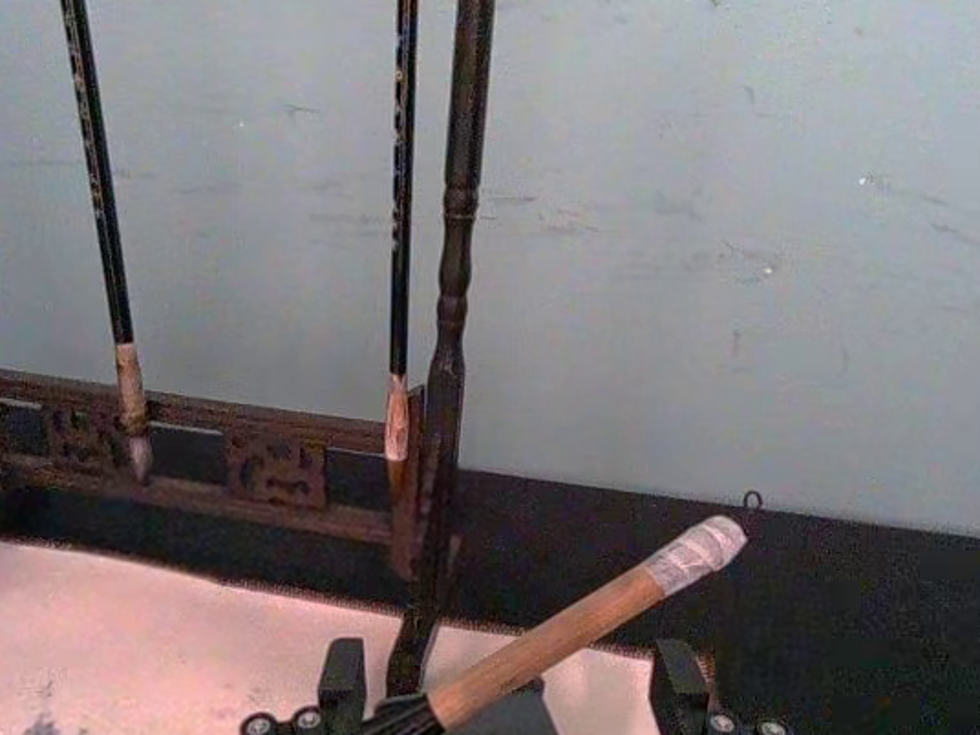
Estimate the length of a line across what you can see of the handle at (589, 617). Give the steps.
Actual size ≈ 11.4 cm
Edges: (434, 711), (740, 528)
Size in pixels = √((740 − 434)² + (711 − 528)²) = 357 px
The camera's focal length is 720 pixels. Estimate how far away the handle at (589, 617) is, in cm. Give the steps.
Depth = focal length × actual size ÷ size in pixels = 720 × 11.4 ÷ 357 = 23.0 cm
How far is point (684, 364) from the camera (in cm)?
44.3
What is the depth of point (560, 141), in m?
0.397
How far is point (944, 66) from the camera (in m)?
0.351
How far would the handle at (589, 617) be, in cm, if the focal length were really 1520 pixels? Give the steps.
Depth = focal length × actual size ÷ size in pixels = 1520 × 11.4 ÷ 357 = 48.5 cm
